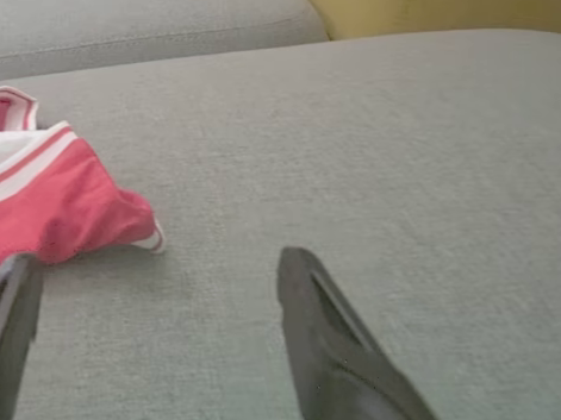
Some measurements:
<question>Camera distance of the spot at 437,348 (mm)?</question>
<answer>212</answer>
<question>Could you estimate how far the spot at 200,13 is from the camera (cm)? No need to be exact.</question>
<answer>66</answer>
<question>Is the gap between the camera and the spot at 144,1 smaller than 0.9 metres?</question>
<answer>Yes</answer>
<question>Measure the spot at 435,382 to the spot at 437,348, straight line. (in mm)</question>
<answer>14</answer>
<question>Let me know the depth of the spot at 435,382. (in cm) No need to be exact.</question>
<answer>20</answer>
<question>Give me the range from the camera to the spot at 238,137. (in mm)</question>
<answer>321</answer>
